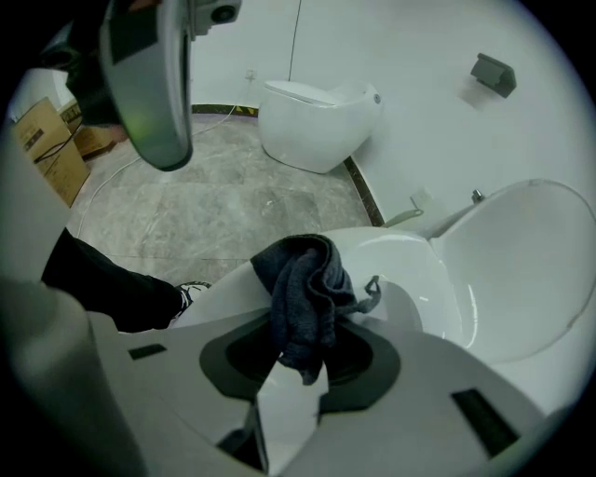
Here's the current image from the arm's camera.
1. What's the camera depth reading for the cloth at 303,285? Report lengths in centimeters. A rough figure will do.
Approximately 9 centimeters
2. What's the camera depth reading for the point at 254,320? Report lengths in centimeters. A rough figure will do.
Approximately 8 centimeters
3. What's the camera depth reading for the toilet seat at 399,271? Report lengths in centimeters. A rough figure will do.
Approximately 20 centimeters
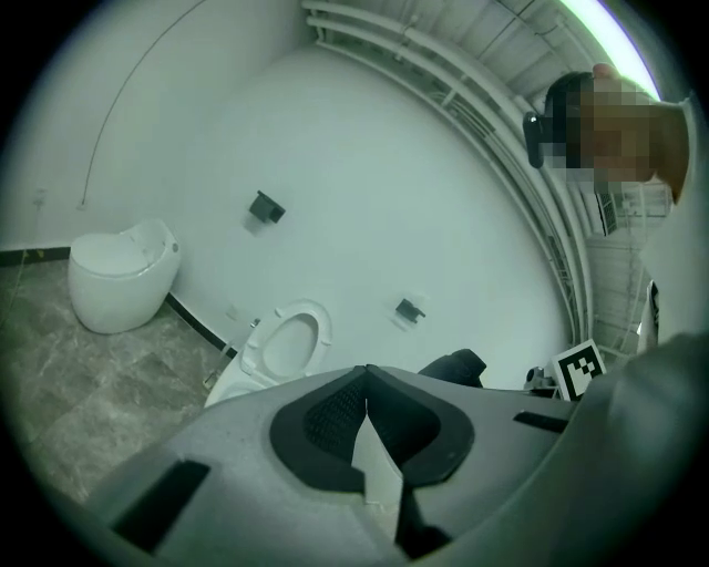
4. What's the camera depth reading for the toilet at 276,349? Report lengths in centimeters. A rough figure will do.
Approximately 71 centimeters
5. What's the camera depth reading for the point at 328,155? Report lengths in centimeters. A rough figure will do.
Approximately 93 centimeters
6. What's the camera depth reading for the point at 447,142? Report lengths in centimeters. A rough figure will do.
Approximately 100 centimeters
